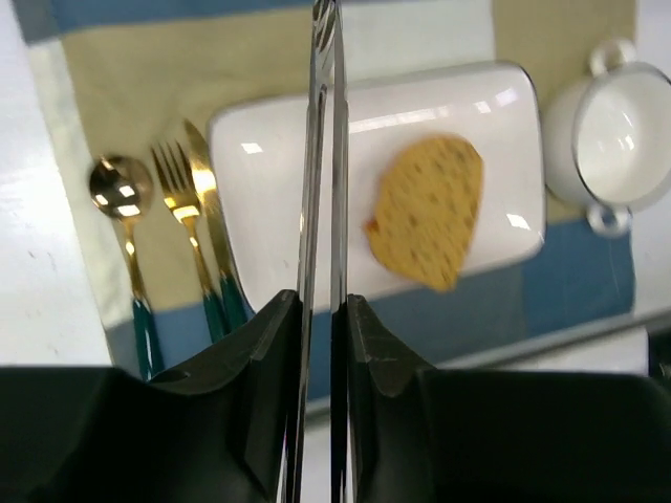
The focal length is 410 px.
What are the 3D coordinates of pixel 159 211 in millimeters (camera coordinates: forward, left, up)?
(296, 127, 32)

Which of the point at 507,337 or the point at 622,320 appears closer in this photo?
the point at 507,337

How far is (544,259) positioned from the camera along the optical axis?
0.371m

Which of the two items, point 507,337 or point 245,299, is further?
point 507,337

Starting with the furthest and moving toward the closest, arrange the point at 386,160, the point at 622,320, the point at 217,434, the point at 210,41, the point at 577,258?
the point at 622,320, the point at 577,258, the point at 386,160, the point at 210,41, the point at 217,434

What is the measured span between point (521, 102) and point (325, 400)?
11.35 inches

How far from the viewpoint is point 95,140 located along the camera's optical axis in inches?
10.89

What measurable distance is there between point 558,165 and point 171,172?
0.295m

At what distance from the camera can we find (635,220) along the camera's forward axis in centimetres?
39.0

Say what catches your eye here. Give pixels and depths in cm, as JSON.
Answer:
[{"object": "fork", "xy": [173, 178], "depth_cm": 29.1}, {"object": "knife", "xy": [204, 178], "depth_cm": 29.4}, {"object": "spoon", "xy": [116, 189], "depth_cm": 27.9}]

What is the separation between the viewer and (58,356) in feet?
0.983

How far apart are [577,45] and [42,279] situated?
45.7 cm

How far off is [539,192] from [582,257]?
9.5cm

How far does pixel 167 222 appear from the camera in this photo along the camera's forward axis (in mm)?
298

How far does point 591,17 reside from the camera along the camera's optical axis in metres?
0.340

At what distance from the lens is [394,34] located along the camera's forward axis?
308 millimetres

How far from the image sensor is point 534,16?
33.1 centimetres

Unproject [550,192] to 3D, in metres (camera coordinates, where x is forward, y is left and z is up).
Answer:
(0.356, -0.187, 0.055)
